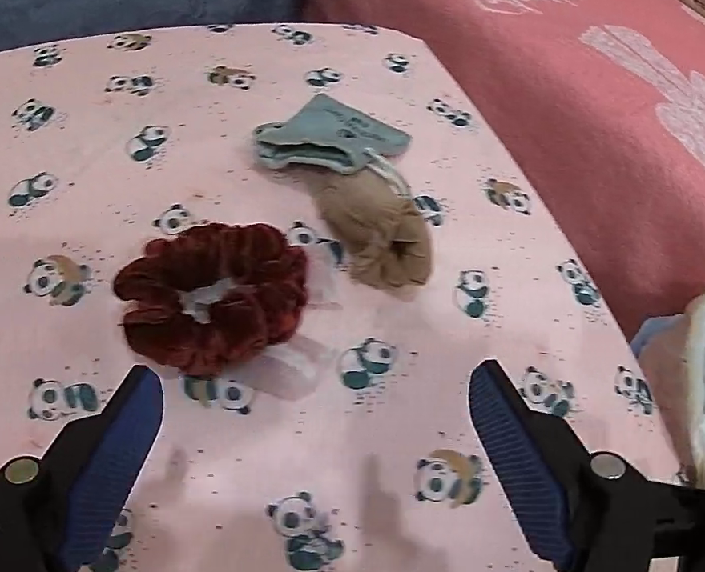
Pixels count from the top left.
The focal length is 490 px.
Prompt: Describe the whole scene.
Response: A gripper's two fingers reach over a pale pink surface printed with cartoon pandas. A dark red scrunchie and a tan and grey-green bundle of fabric lie on it. Pink fabric with a white pattern is visible at the upper right.

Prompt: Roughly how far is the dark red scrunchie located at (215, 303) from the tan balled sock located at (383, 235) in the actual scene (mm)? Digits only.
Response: 88

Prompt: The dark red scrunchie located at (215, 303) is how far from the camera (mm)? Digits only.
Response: 207

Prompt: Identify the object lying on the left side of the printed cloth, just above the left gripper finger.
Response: It is a dark red, velvety scrunchie.

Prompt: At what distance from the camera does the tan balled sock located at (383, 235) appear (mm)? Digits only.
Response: 241

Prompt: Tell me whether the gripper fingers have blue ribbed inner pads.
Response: Yes, they do.

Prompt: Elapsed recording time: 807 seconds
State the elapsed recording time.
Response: 807 seconds

